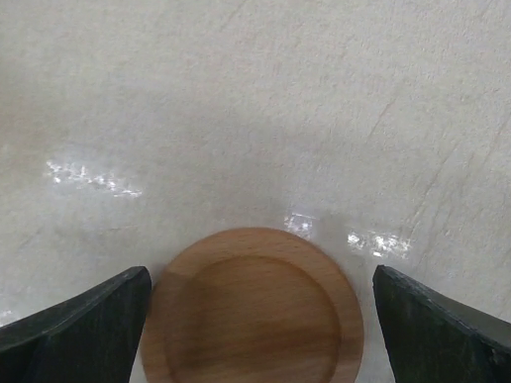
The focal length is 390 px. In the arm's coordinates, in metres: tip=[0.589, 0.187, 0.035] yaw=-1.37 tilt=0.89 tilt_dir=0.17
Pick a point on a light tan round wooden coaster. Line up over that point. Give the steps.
Light tan round wooden coaster: pixel (253, 336)
Where the gripper would land: (260, 274)
Offset right in the picture ≈ -0.002 m
Offset up in the picture ≈ -0.026 m
Picture right, in the arm's axes = (cos(yaw), sin(yaw)) = (cos(-1.37), sin(-1.37)) = (0.199, -0.980)
Picture up, in the arm's axes = (-sin(yaw), cos(yaw)) = (0.980, 0.199)
Move = offset right · picture right + offset up · picture up = -0.002 · (0.199, -0.980) + (-0.026) · (0.980, 0.199) = (-0.026, -0.003) m
Target = tip + move = (0.589, 0.187) + (-0.026, -0.003) = (0.563, 0.184) m
Distance to move = √((-0.026)² + (-0.003)²) = 0.026 m
Lined up to begin with (within 0.02 m)? 0.026 ≥ 0.02, so no
